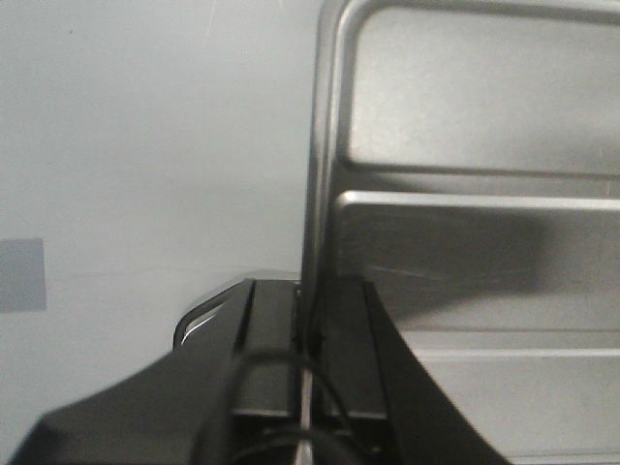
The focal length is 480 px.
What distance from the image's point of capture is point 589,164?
0.132 meters

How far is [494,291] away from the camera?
0.141m

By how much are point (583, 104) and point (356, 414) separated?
0.106 m

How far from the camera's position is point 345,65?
11.6cm

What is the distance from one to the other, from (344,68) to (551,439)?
143 mm

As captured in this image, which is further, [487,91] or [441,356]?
[441,356]

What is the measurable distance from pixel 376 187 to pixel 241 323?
56 millimetres

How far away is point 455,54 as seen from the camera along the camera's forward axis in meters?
0.121

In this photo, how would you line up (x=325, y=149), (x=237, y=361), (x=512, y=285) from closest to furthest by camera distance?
1. (x=237, y=361)
2. (x=325, y=149)
3. (x=512, y=285)

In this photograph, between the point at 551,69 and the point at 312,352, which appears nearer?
the point at 312,352

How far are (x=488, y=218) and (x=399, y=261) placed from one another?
0.088 feet

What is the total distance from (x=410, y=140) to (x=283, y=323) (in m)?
0.060

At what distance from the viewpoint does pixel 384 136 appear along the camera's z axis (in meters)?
0.125

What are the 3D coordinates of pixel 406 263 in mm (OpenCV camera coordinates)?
(30, 15, 132)

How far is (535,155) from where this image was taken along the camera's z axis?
13.0 centimetres

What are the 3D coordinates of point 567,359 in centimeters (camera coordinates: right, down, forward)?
(8.5, 4.7, 15.3)

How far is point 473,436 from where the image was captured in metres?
0.063

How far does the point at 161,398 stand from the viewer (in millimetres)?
63

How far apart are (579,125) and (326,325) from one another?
0.297 ft

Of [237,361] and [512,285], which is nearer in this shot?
[237,361]

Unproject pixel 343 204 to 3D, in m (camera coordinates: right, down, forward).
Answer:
(0.011, -0.002, 0.123)

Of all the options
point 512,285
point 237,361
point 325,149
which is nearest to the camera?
point 237,361

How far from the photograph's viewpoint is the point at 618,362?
0.522 ft
